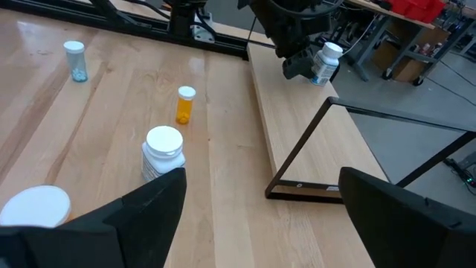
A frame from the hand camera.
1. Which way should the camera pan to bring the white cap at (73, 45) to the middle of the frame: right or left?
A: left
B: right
A
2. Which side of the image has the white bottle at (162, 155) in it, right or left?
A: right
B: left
B
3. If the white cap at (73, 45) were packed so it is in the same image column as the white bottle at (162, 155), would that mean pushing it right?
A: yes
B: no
A
